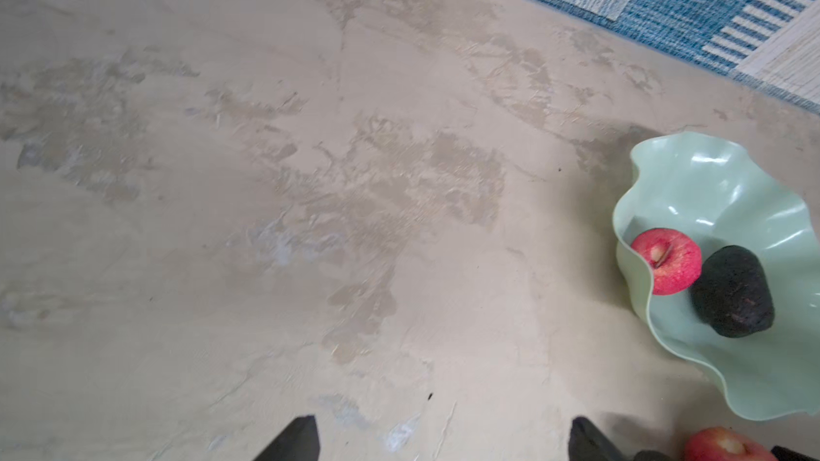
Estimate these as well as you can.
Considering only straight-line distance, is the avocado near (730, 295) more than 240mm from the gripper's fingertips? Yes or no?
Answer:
Yes.
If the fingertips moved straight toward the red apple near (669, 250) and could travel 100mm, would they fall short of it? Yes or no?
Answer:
Yes.
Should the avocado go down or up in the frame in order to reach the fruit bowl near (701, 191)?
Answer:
Up.
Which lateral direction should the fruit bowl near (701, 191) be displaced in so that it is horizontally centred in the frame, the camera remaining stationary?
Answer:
Left.
